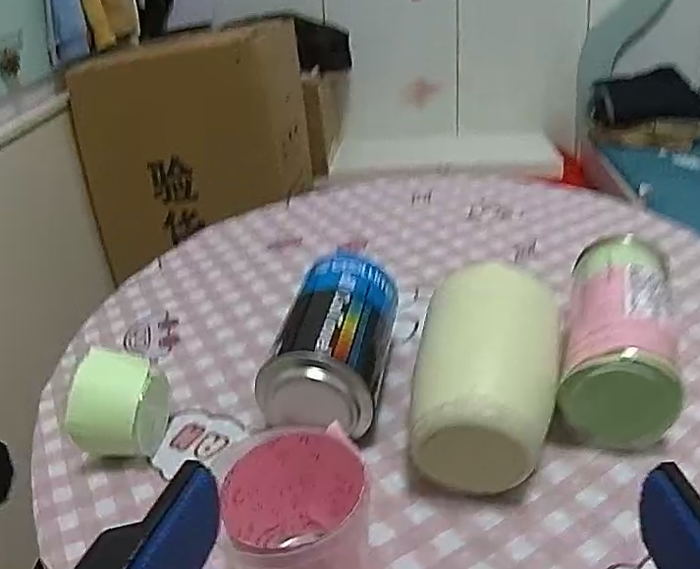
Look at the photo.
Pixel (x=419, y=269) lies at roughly 49.1 centimeters from the camera.
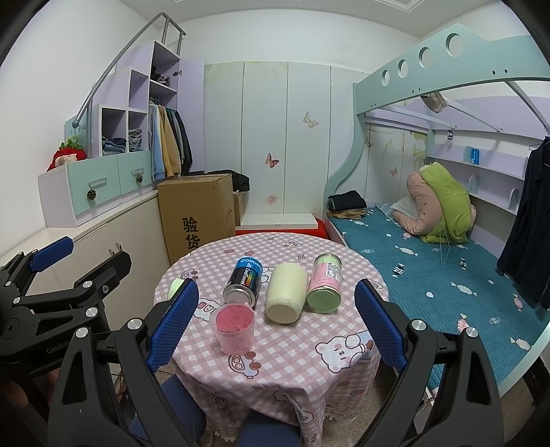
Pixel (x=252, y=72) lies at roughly 154.1 centimeters from the camera.
